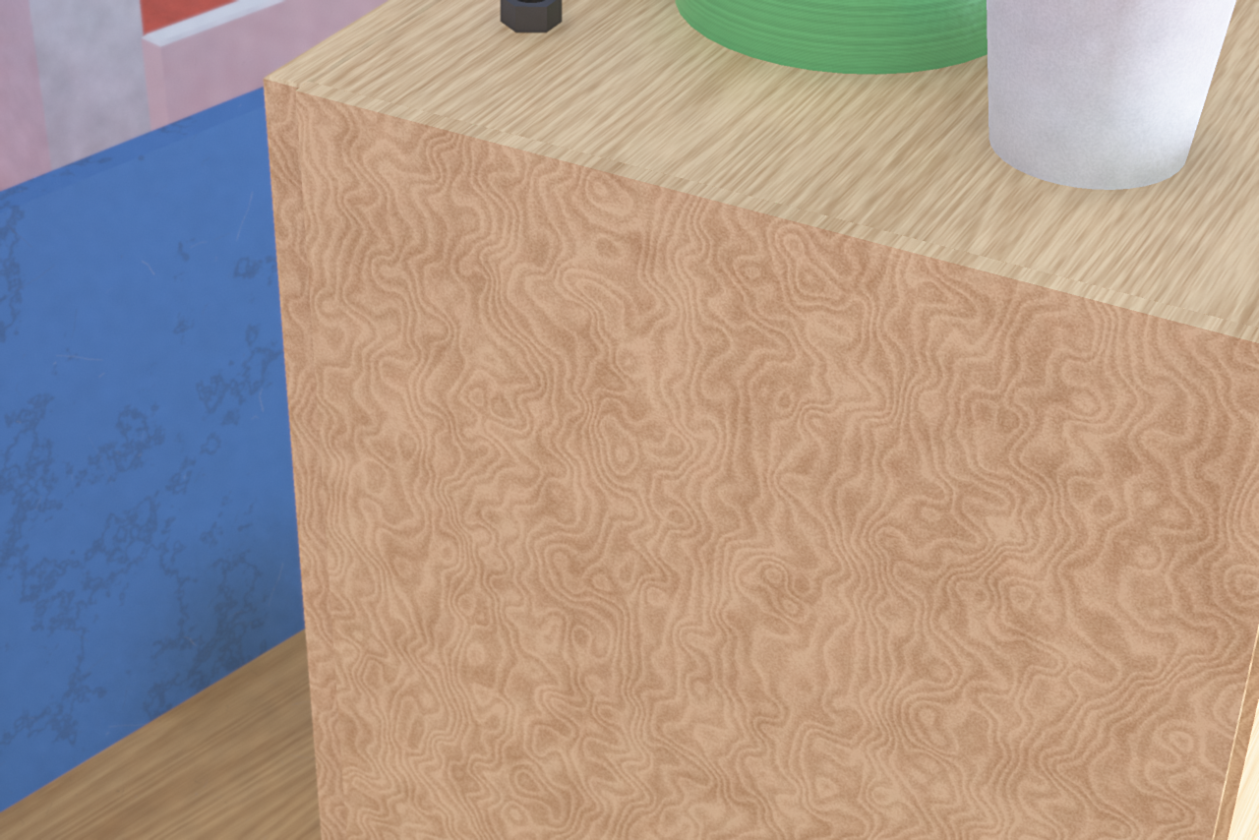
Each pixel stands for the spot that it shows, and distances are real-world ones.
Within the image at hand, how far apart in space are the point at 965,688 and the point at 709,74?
0.619 ft

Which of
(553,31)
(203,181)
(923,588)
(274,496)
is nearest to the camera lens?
(923,588)

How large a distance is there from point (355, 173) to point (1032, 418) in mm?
204

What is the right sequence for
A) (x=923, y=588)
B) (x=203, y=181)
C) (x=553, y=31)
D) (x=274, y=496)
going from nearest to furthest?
(x=923, y=588) → (x=553, y=31) → (x=203, y=181) → (x=274, y=496)

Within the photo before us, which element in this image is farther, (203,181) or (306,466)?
(203,181)

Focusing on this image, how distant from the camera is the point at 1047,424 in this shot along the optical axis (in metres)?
0.572

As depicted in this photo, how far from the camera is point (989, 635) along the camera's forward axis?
613mm

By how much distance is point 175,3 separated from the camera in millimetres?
3889

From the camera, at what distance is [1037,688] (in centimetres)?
61.4

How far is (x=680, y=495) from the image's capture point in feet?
2.107

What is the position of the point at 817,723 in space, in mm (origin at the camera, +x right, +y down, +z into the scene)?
(55, 88, 660)

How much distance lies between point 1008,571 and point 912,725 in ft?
0.217

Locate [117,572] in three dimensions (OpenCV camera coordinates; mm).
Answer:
(-295, 88, 1310)

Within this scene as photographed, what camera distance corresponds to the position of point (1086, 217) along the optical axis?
0.584 meters

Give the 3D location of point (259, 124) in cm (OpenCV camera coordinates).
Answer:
(-20.5, -16.4, 125.9)

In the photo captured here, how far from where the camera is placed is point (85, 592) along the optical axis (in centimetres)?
129.6

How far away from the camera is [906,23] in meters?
0.647

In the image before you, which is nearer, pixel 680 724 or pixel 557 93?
pixel 557 93

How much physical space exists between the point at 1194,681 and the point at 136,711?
2.963 ft

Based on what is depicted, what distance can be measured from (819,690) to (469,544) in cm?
11.8

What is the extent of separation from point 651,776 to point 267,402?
694mm

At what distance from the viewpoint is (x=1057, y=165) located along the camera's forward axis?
0.596m

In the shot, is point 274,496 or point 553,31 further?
point 274,496
